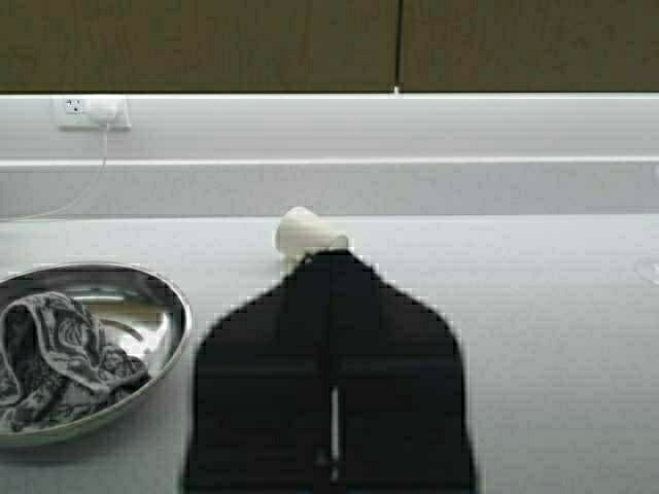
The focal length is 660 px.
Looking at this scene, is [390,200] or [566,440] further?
[390,200]

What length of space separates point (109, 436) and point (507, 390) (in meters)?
0.400

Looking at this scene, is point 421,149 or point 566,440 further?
point 421,149

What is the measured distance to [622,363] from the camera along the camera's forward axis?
747mm

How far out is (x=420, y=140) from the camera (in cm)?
95.8

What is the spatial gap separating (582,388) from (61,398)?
537 mm

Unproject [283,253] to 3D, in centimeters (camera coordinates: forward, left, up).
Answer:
(92.2, 10.2, -3.2)

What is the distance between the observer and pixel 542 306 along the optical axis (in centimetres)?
83.6

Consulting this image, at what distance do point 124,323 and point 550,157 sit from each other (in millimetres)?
626

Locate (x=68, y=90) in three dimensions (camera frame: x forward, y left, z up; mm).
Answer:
(597, 261, 128)

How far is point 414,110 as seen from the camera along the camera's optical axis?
938 millimetres

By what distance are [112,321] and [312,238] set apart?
0.279 metres

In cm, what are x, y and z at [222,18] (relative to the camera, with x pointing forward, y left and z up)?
(56.9, 11.6, 18.4)

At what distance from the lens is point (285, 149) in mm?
965

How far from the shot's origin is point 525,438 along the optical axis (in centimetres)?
64.2

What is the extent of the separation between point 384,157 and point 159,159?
0.330 m

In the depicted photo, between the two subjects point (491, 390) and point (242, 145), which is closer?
point (491, 390)

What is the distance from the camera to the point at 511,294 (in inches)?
33.65

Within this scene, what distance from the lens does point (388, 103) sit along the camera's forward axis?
93.3 centimetres

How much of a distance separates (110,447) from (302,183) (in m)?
0.467

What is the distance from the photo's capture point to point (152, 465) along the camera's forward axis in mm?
598
